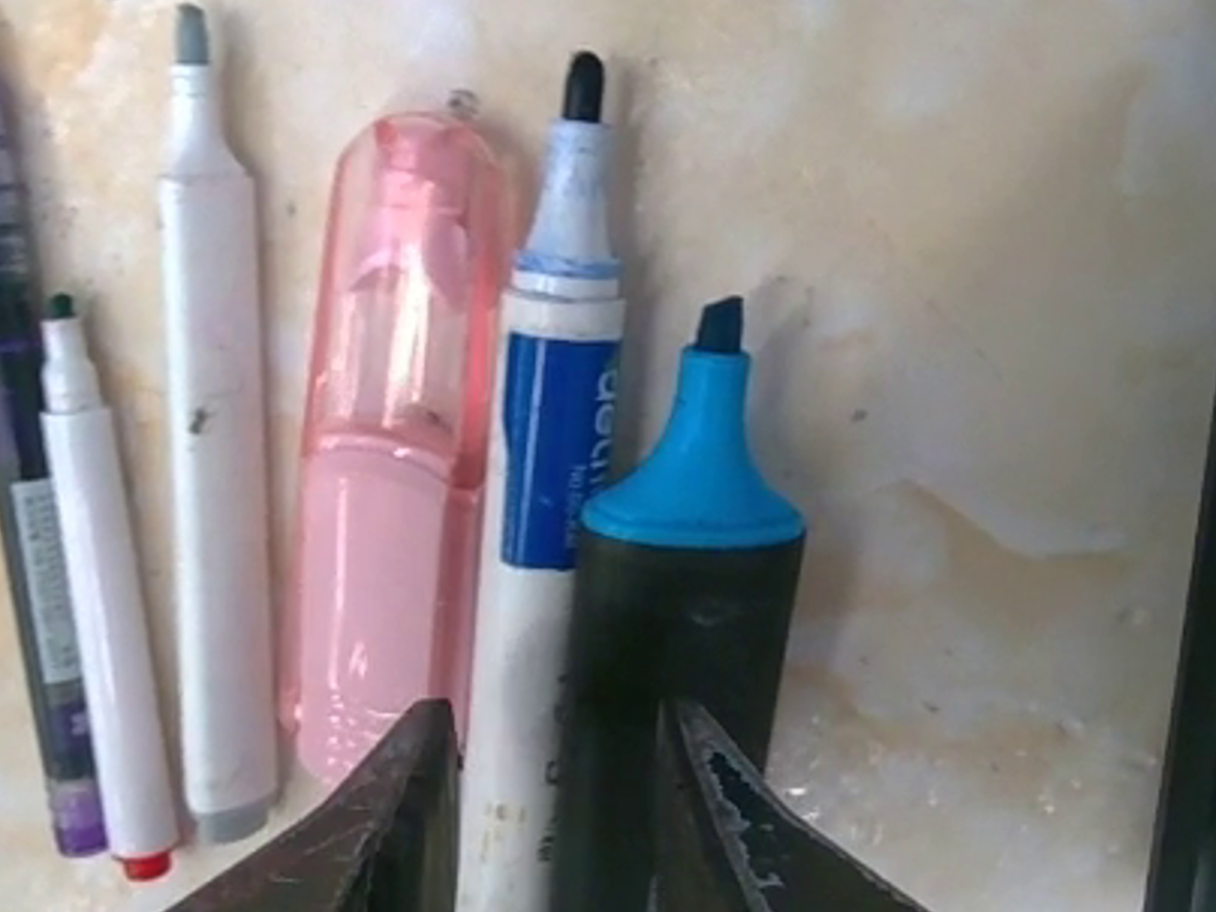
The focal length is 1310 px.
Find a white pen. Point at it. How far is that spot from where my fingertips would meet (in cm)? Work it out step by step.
Where the fingertips would meet: at (558, 728), depth ≈ 14.9 cm
White pen: at (136, 787), depth ≈ 19.0 cm
Forward = object depth - fingertip depth = 19.0 - 14.9 = 4.1 cm
Right of the fingertips ≈ -6.3 cm
Down from the fingertips ≈ 1.4 cm
Total distance = sqrt(forward^2 + right^2 + down^2) = sqrt(4.1^2 + (-6.3)^2 + 1.4^2) = 7.6 cm
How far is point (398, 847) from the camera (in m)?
0.099
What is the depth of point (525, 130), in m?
0.157
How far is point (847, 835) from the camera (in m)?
0.173
